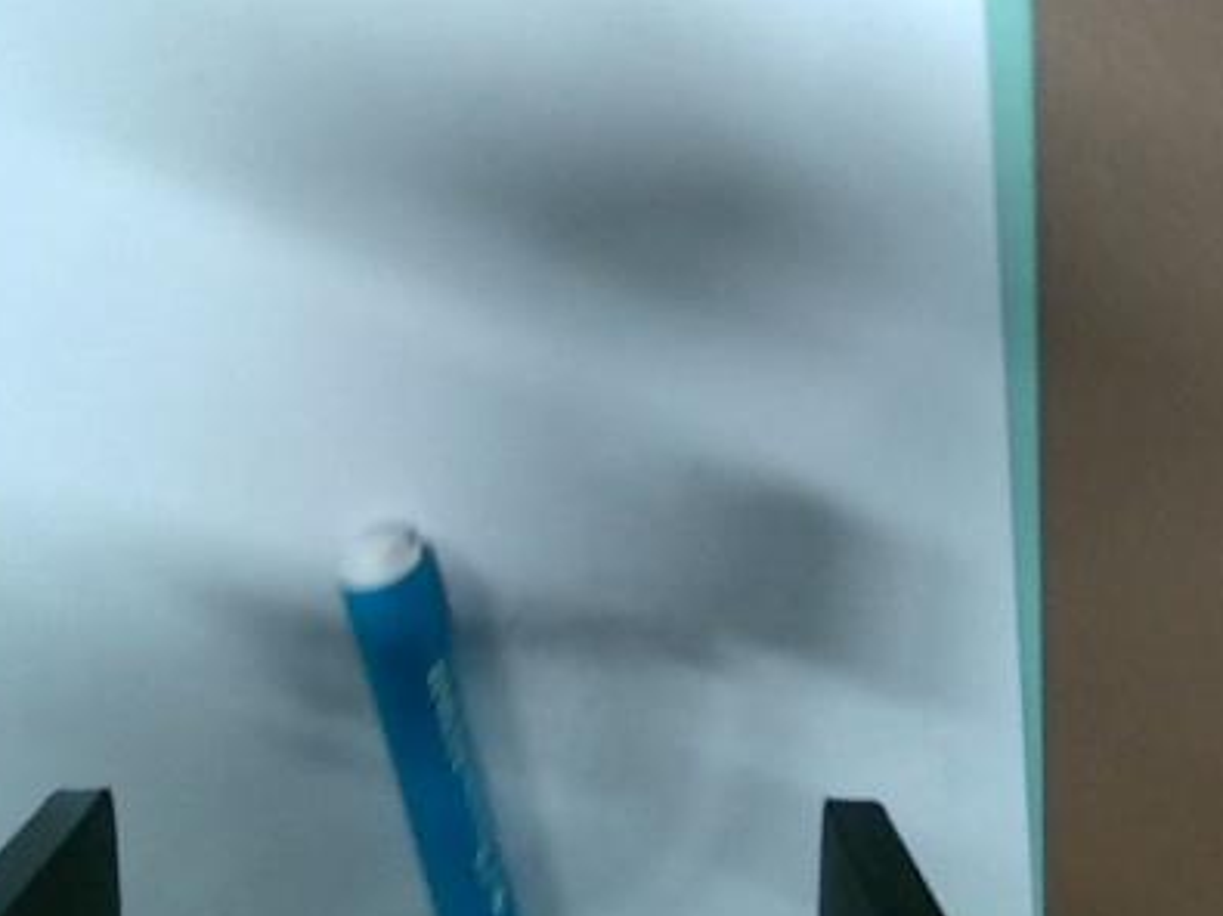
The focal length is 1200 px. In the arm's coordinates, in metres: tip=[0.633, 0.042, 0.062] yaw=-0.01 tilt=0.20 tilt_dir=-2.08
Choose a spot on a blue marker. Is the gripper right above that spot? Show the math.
Blue marker: at (397, 604)
Spot straight below the gripper: (527, 623)
Offset right in the picture ≈ -0.021 m
Offset up in the picture ≈ 0.009 m
Picture right, in the arm's axes = (cos(yaw), sin(yaw)) = (cos(-0.01), sin(-0.01)) = (1.000, -0.010)
Picture up, in the arm's axes = (-sin(yaw), cos(yaw)) = (0.010, 1.000)
Move = offset right · picture right + offset up · picture up = -0.021 · (1.000, -0.010) + 0.009 · (0.010, 1.000) = (-0.021, 0.009) m
Target = tip + move = (0.633, 0.042) + (-0.021, 0.009) = (0.612, 0.051) m
Distance to move = √((-0.021)² + 0.009²) = 0.023 m
Lined up (within 0.02 m)? 0.023 ≥ 0.02, so no
